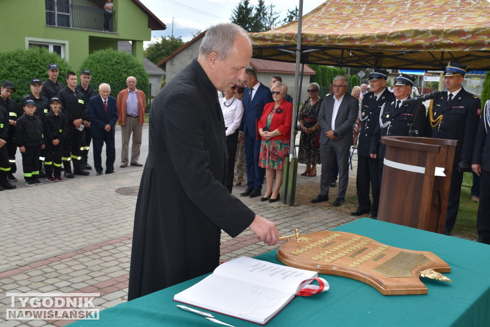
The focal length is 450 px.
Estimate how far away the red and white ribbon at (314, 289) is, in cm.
179.4
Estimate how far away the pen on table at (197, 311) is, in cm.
158.7
